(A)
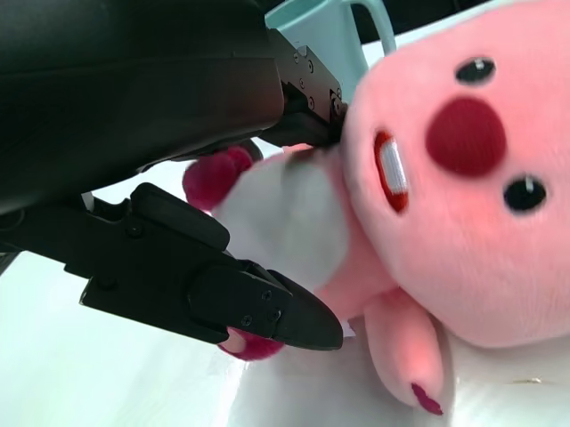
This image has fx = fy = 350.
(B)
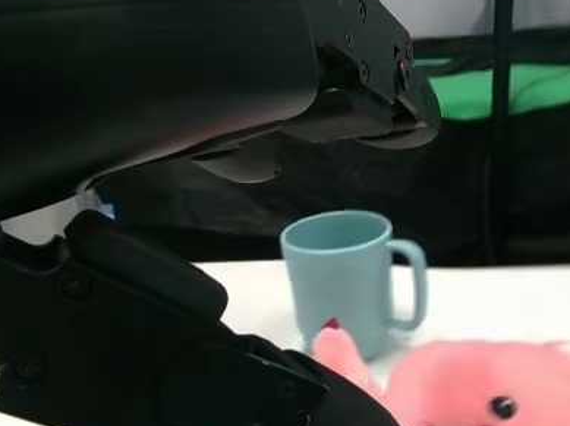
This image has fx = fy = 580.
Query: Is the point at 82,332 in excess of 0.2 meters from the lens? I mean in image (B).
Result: no
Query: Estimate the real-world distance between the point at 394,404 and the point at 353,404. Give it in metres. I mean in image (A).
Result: roughly 0.018 meters
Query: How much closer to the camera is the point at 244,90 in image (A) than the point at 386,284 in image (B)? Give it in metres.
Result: 0.342 meters
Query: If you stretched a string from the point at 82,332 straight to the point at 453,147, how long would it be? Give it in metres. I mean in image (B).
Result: roughly 0.809 meters
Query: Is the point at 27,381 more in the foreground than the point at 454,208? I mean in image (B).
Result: yes
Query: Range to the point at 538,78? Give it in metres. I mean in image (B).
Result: roughly 0.824 meters
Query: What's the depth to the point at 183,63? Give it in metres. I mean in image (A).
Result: roughly 0.067 meters
